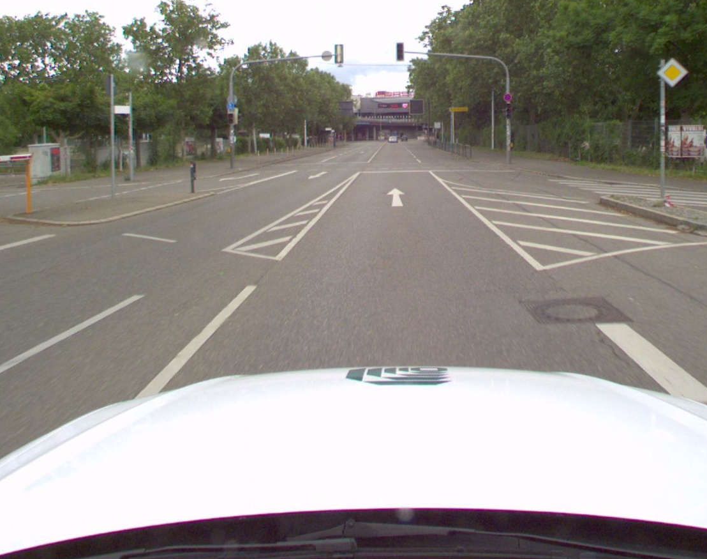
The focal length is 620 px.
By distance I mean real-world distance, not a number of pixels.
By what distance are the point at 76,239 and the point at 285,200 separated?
6516 mm

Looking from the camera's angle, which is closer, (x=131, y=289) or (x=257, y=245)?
(x=131, y=289)

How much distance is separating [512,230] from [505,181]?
11.3m

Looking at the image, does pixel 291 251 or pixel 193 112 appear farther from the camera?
pixel 193 112

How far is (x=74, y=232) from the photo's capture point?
11.2 metres

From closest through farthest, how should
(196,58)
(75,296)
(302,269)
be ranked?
(75,296)
(302,269)
(196,58)

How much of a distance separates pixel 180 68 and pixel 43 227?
2551cm

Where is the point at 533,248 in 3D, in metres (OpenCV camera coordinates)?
(2.43, -0.41, 8.34)

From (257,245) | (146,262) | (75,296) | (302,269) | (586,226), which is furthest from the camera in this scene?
(586,226)

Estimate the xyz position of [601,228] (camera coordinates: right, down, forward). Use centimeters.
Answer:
(413, -82, 1014)

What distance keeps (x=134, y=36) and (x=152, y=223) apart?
1037 inches

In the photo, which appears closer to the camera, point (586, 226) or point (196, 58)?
point (586, 226)

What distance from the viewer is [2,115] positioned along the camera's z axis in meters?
56.9

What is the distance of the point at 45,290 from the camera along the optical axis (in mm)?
6988

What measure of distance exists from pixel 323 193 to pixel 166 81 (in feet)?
73.2

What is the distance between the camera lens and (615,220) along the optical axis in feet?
36.6

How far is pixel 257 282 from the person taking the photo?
6.89 m

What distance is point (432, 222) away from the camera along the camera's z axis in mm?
11275

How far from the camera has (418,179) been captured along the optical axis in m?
22.0

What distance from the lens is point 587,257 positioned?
7.85 meters

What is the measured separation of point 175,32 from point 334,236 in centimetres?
2832

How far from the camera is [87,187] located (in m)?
22.3

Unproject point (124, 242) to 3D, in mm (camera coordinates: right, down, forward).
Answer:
(-3566, -618, 10038)
